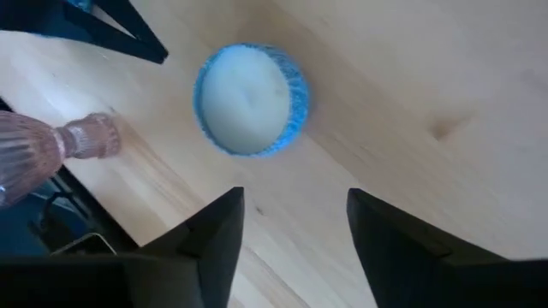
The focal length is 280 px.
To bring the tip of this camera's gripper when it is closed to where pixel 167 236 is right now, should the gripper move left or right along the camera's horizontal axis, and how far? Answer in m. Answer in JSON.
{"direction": "left", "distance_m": 0.036}

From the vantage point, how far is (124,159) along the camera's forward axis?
0.235 meters

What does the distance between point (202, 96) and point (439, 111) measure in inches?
5.01

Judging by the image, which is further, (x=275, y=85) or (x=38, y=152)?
(x=38, y=152)

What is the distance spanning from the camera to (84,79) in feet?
0.754

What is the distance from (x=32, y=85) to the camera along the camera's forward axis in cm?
25.6

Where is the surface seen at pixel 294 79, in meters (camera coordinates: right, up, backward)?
(0.011, 0.038, -0.143)

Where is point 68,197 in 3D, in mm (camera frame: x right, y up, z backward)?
(-198, -43, -268)

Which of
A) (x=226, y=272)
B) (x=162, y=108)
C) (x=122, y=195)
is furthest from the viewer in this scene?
(x=122, y=195)

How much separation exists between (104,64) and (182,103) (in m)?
0.079

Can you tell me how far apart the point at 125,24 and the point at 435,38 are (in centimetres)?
15.4

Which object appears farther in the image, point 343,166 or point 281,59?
point 343,166

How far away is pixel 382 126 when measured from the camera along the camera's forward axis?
0.155m

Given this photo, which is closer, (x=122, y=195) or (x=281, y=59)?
(x=281, y=59)

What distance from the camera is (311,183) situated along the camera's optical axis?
17.8 centimetres

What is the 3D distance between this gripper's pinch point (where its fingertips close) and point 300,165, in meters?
0.070

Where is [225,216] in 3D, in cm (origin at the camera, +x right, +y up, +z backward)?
(-1.3, -1.8, -7.9)

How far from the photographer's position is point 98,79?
224 mm

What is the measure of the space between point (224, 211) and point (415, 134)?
0.385ft

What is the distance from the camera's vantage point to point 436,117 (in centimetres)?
14.4

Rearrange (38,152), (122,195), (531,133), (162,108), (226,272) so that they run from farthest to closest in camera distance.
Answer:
(122,195)
(162,108)
(38,152)
(531,133)
(226,272)

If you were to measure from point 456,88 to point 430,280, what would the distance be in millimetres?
114

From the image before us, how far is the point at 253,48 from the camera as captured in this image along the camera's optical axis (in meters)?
0.138

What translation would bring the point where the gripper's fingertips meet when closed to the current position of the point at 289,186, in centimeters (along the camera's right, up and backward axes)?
(0.1, -0.4, -7.5)

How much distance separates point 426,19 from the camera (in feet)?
0.447

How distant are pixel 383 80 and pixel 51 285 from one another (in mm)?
155

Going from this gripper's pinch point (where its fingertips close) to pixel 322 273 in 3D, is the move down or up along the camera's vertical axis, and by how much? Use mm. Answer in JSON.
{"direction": "down", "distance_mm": 64}
